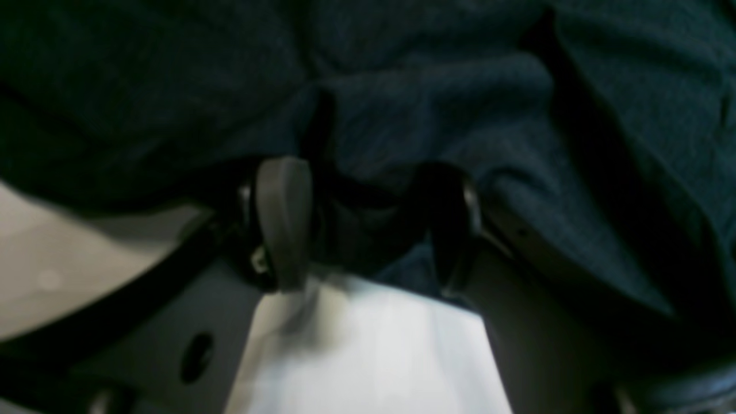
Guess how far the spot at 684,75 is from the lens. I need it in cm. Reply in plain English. The depth is 13.2 cm.
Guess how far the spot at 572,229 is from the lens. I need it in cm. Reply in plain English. The depth is 12.3 cm.
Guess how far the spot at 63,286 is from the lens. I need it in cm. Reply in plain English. The depth is 12.0 cm.
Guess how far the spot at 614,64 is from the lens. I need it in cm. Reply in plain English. The depth is 12.6 cm.
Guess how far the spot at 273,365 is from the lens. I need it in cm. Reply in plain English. The depth is 12.1 cm.
